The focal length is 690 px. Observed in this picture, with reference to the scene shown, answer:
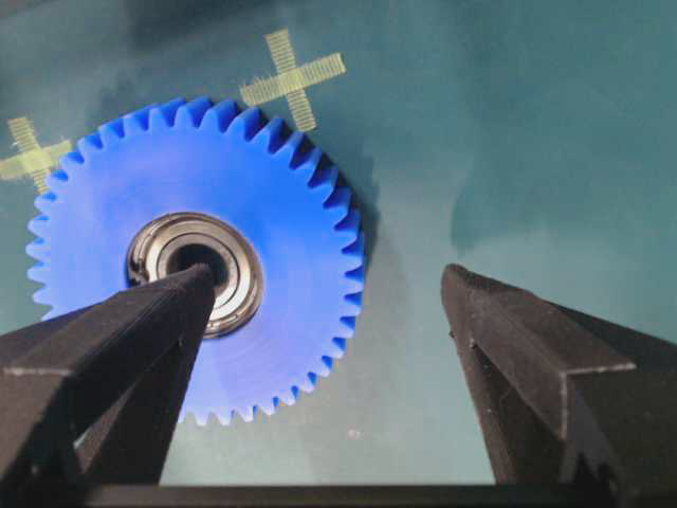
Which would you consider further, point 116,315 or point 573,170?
point 573,170

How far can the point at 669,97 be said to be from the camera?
0.166 m

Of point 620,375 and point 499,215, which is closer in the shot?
point 620,375

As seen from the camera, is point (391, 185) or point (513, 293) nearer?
point (513, 293)

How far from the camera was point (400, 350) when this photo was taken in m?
0.193

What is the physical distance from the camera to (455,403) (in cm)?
19.8

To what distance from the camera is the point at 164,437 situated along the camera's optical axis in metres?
0.126

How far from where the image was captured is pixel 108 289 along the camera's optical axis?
0.565ft

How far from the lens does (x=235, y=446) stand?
0.207 m

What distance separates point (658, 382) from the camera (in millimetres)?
86

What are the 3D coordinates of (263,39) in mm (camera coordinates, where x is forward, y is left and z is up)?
(167, 17, 55)

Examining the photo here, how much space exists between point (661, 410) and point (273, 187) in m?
0.102

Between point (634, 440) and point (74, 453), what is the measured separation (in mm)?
70

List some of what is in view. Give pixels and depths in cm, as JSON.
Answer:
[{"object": "gear", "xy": [287, 245], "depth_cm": 16.5}]

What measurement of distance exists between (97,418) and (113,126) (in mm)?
84

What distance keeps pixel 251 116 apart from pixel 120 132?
31 millimetres

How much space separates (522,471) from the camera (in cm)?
11.6

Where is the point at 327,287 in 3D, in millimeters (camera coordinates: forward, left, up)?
(167, 2, -6)
